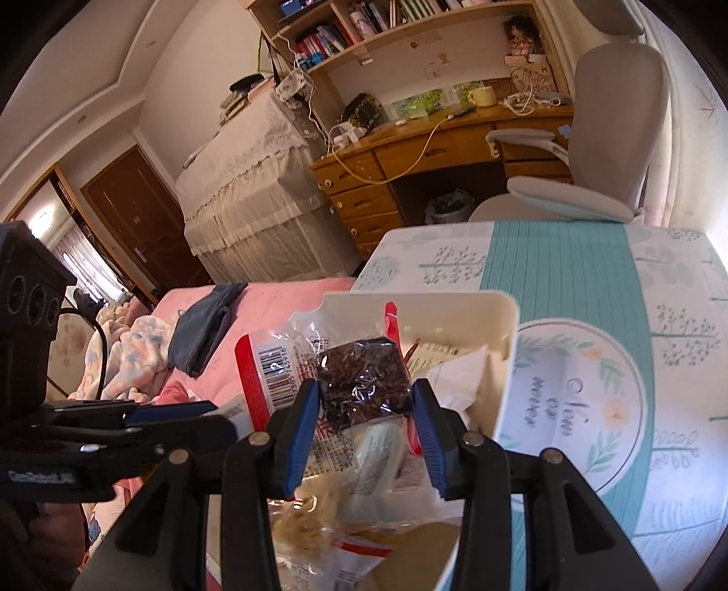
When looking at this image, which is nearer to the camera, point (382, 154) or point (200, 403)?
point (200, 403)

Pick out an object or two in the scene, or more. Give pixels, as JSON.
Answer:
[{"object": "clear red-edged brownie pouch", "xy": [360, 380]}]

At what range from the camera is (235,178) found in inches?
54.93

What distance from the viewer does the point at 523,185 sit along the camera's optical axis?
33.7cm

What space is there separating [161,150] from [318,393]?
11.327 feet

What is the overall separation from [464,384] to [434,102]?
1.448 meters

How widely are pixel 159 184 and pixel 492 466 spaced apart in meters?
3.706

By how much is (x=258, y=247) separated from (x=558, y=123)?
1668mm

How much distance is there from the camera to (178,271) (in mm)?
2751

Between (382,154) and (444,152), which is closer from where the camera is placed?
(444,152)

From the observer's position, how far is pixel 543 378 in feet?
0.746

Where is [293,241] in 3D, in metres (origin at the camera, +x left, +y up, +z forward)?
(0.395, 0.398, 1.464)

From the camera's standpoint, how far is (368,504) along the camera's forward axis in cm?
15.2

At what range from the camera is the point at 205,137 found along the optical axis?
1.768 meters

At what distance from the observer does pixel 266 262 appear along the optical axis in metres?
1.687

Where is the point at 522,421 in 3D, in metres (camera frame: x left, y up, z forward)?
(-0.144, -0.099, 0.212)

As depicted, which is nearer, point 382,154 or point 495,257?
point 495,257

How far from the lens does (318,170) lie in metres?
1.145
